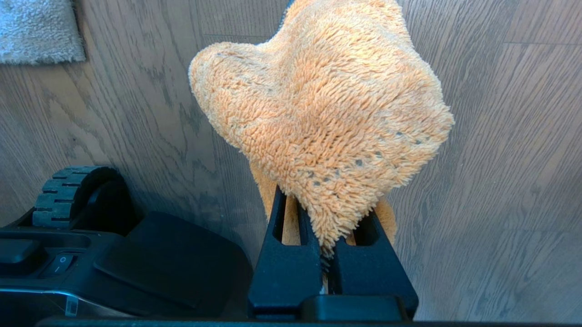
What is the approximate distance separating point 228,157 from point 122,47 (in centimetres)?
18.9

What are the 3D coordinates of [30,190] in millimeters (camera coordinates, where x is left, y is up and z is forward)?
(452, -43, 499)

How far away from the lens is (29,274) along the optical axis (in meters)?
0.30

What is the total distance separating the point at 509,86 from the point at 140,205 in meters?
0.53

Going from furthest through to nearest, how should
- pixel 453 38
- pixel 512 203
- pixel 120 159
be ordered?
pixel 120 159, pixel 512 203, pixel 453 38

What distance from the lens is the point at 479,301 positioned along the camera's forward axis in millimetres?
444

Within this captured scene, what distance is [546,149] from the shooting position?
12.60 inches

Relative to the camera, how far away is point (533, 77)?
0.29 meters

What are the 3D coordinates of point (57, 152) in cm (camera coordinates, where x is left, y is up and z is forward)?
(36.7, 2.0, 45.1)

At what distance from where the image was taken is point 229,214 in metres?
0.47

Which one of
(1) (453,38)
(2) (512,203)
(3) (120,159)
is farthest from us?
(3) (120,159)

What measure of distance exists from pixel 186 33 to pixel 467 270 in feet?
1.61

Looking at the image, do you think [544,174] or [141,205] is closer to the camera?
[544,174]

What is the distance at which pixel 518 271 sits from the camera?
0.41 m

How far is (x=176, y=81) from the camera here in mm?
371

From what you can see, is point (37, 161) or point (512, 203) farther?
point (37, 161)

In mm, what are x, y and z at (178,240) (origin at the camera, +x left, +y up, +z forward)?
(169, -112, 431)

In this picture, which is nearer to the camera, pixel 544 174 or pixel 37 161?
pixel 544 174

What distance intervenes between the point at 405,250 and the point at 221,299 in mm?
265

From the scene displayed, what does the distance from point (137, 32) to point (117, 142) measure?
16.8cm

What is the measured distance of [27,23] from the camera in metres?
0.33

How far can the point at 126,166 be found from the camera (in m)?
0.45

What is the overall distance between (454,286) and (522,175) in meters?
0.20
